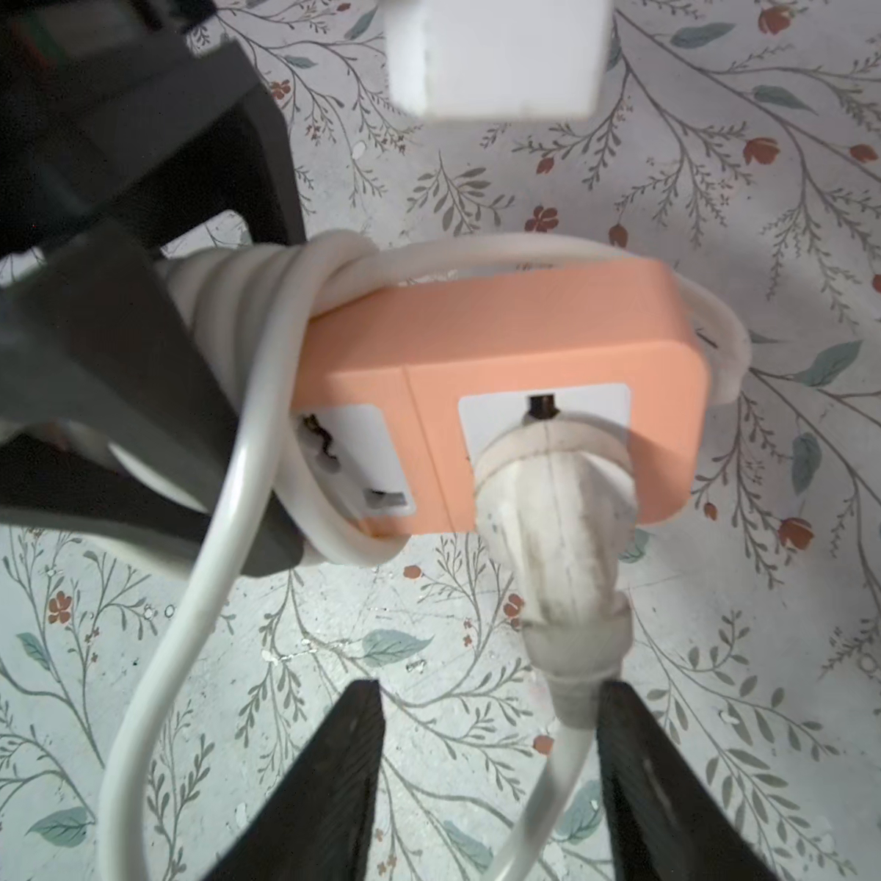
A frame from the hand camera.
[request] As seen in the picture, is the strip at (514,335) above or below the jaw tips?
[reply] Above.
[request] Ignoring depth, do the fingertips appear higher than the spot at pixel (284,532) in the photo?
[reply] No.
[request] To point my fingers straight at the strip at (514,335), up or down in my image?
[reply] Up.
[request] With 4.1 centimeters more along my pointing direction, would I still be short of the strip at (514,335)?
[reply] No.
